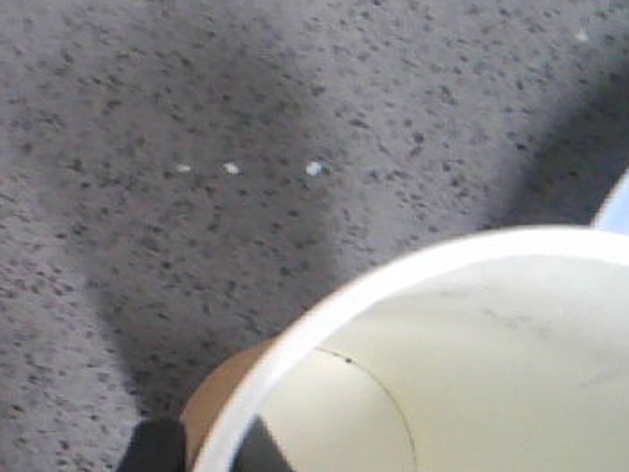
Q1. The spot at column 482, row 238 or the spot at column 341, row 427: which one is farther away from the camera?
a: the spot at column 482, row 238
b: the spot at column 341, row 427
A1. b

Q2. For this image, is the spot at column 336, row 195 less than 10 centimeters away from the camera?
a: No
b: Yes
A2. a

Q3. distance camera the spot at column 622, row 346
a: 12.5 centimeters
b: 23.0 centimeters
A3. a

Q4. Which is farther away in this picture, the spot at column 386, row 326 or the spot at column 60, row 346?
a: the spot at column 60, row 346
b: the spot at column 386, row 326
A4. a

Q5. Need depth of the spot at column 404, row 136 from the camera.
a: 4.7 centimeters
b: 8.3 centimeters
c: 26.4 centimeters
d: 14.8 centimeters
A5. c

